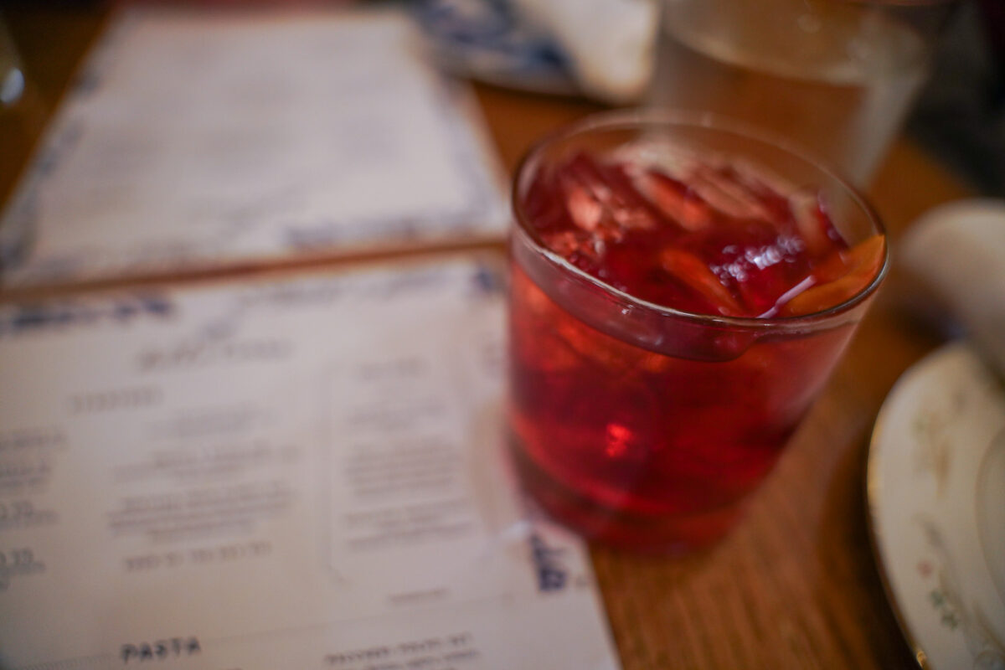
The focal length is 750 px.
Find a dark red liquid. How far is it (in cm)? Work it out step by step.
Pixel: (648, 371)
Opposite edges: (633, 545), (682, 184)
Size in pixels = sqrt((682 - 633)^2 + (545 - 184)^2) = 364 px
Real size: about 8.0 cm
Distance from the camera = focal length * real size / size in pixels = 750 * 8.0 / 364 = 16.5 cm
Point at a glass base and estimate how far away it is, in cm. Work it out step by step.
Pixel: (622, 522)
Opposite edges: (522, 487), (718, 539)
Size in pixels = sqrt((718 - 522)^2 + (539 - 487)^2) = 203 px
Real size: about 5.0 cm
Distance from the camera = focal length * real size / size in pixels = 750 * 5.0 / 203 = 18.5 cm
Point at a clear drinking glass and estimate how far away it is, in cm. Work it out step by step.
Pixel: (659, 368)
Opposite edges: (608, 543), (729, 124)
Size in pixels = sqrt((729 - 608)^2 + (543 - 124)^2) = 436 px
Real size: about 9.6 cm
Distance from the camera = focal length * real size / size in pixels = 750 * 9.6 / 436 = 16.5 cm
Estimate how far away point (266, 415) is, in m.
0.208
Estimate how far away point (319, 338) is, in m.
0.231
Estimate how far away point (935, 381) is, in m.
0.211
